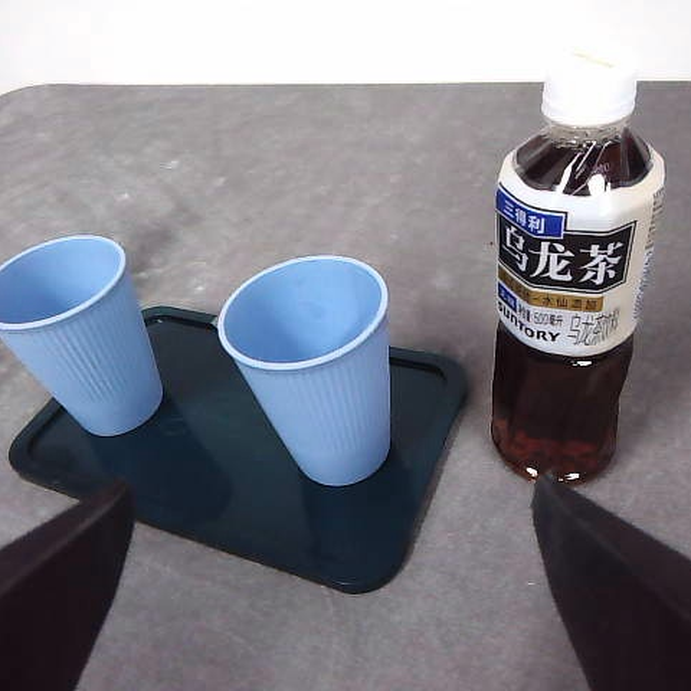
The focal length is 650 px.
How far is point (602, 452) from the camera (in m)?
0.32
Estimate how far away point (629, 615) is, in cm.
8.9
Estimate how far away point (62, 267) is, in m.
0.40
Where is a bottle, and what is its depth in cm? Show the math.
Location: (582, 187)
Endpoints: (498, 254), (645, 283)
Size in pixels = sqrt((645 - 498)^2 + (283 - 254)^2) = 150 px
Actual size ≈ 5.5 cm
Depth = focal length * actual size / size in pixels = 650 * 5.5 / 150 = 23.8 cm
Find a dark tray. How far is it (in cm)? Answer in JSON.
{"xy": [213, 478], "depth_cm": 37.5}
